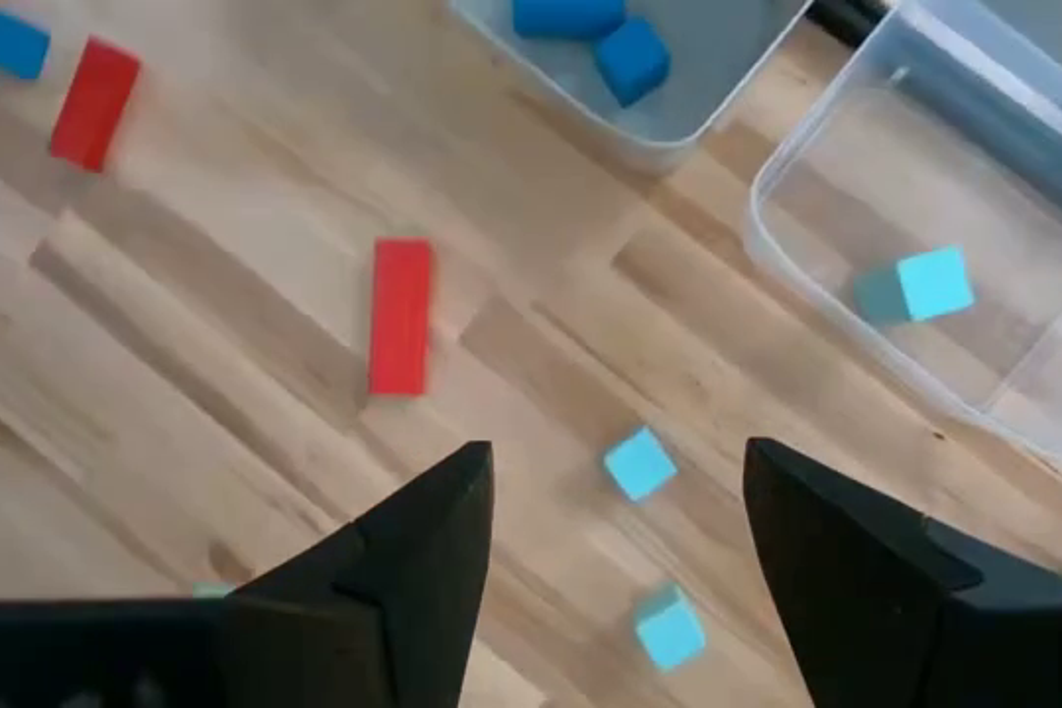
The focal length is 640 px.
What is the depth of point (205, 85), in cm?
39.7
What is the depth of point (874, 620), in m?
0.068
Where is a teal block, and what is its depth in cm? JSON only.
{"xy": [933, 286], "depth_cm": 31.1}
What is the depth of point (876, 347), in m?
0.369
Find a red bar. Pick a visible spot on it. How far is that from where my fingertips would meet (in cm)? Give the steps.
Where the fingertips would meet: at (629, 466), depth ≈ 10.9 cm
Red bar: at (400, 313), depth ≈ 37.5 cm
Ahead = object depth − fingertip depth = 37.5 − 10.9 = 26.6 cm
Right of the fingertips ≈ -10.9 cm
Down from the fingertips ≈ -4.4 cm
Distance = √(ahead² + right² + down²) = √(26.6² + (-10.9)² + (-4.4)²) = 29.1 cm
